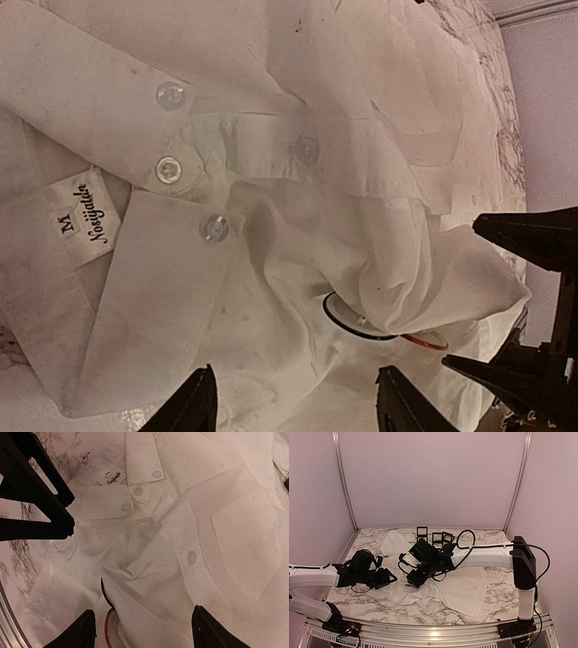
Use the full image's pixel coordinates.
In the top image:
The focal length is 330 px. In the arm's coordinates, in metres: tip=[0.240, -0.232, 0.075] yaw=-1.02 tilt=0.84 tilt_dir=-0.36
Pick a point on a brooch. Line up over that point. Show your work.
Brooch: pixel (352, 327)
Where the gripper would land: (209, 336)
Gap right in the image ≈ 0.060 m
Gap up in the image ≈ 0.000 m
Image right, in the arm's axes = (cos(yaw), sin(yaw)) = (cos(-1.02), sin(-1.02)) = (0.523, -0.852)
Image up, in the arm's axes = (-sin(yaw), cos(yaw)) = (0.852, 0.523)
Move = gap right × image right + gap up × image up = 0.060 × (0.523, -0.852) + 0.000 × (0.852, 0.523) = (0.031, -0.051) m
New position = tip + move = (0.240, -0.232) + (0.031, -0.051) = (0.271, -0.283) m
Length of the move = √(0.031² + (-0.051)²) = 0.060 m
Lined up before the move (within 0.02 m)? 0.060 ≥ 0.02, so no
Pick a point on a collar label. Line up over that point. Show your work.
Collar label: pixel (83, 216)
Where the gripper would land: (209, 336)
Gap right in the image ≈ -0.052 m
Gap up in the image ≈ 0.054 m
Image right, in the arm's axes = (cos(yaw), sin(yaw)) = (cos(-1.02), sin(-1.02)) = (0.523, -0.852)
Image up, in the arm's axes = (-sin(yaw), cos(yaw)) = (0.852, 0.523)
Move = gap right × image right + gap up × image up = -0.052 × (0.523, -0.852) + 0.054 × (0.852, 0.523) = (0.019, 0.073) m
New position = tip + move = (0.240, -0.232) + (0.019, 0.073) = (0.259, -0.159) m
Length of the move = √(0.019² + 0.073²) = 0.075 m
Lined up before the move (within 0.02 m)? 0.075 ≥ 0.02, so no
